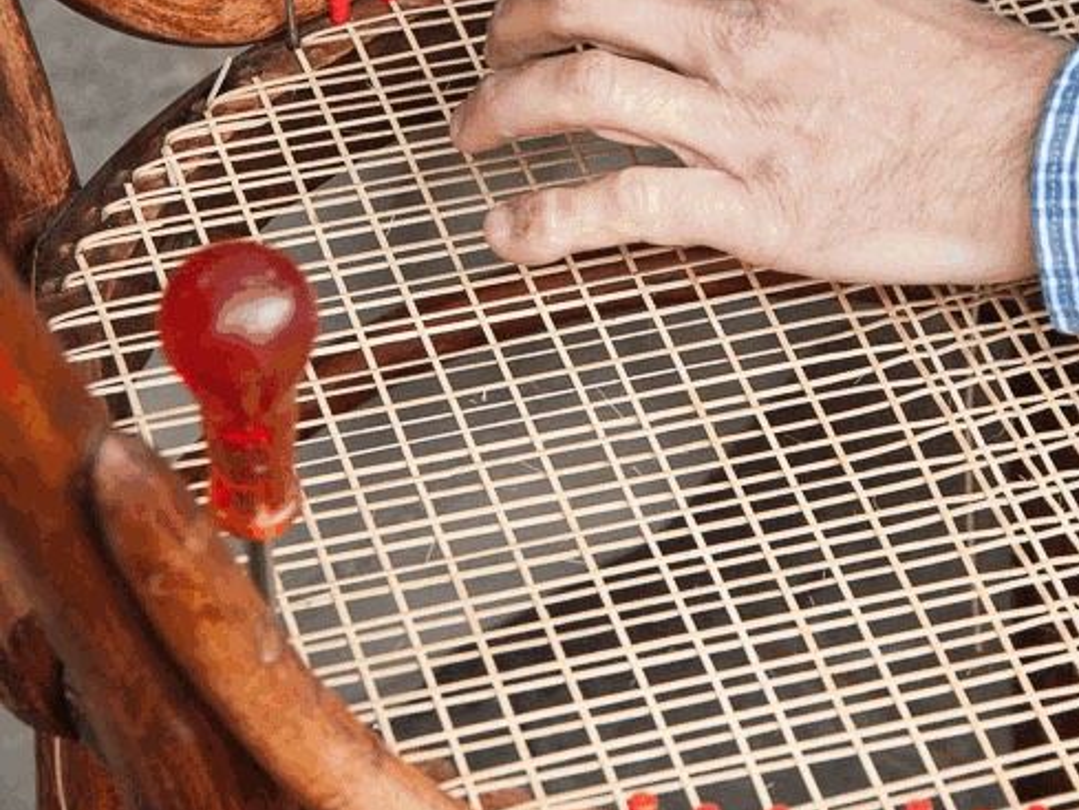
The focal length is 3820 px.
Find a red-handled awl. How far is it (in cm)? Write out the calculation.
Position in the image: (243, 382)
Edges: (230, 246), (265, 599)
Size in pixels = √((265 − 230)² + (599 − 246)²) = 355 px
Physical size ≈ 7.5 cm
Distance from the camera = focal length × physical size ÷ size in pixels = 3820 × 7.5 ÷ 355 = 80.7 cm
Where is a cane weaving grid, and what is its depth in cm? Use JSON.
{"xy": [795, 464], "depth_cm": 101.4}
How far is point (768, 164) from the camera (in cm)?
103.1
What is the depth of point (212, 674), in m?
0.861
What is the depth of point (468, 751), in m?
0.931
